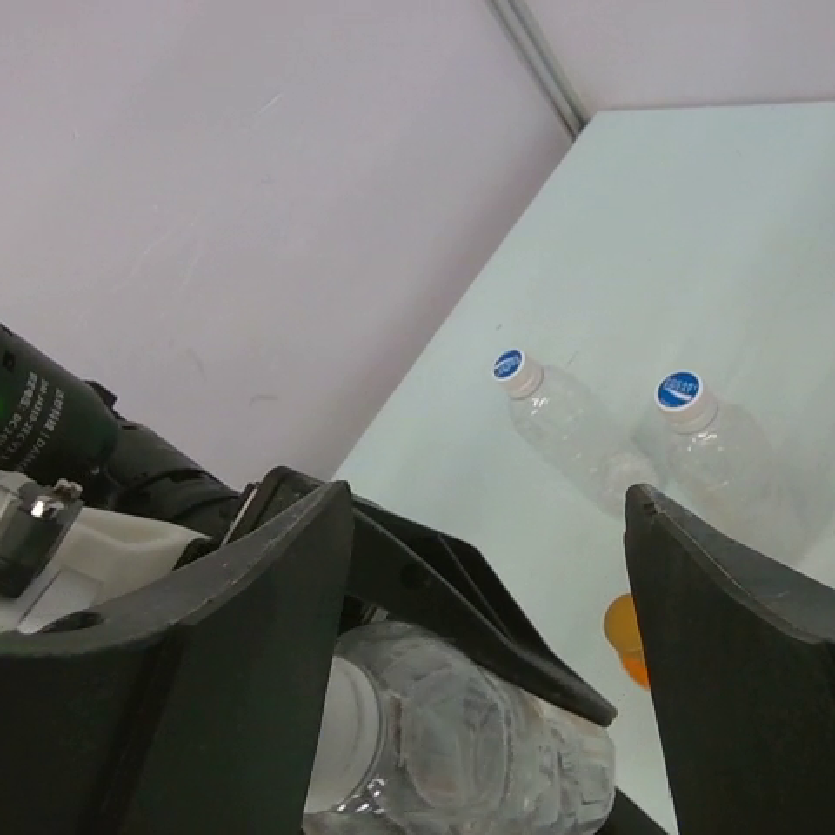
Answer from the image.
Suppose someone pokes the orange bottle at (620, 621) so it slides right in the picture; does it go toward the centre or away from the centre of the frame?
(1) away from the centre
(2) toward the centre
-> (1) away from the centre
Using top-left origin pixel coordinates, which of the orange bottle at (620, 621) or the cap at (686, 400) has the minimum vertical coordinate?
(1) the cap
(2) the orange bottle
-> (1) the cap
To set a cup down as far from the cap at (686, 400) as possible, which side of the image should it go on, left or right?
(1) right
(2) left
-> (2) left
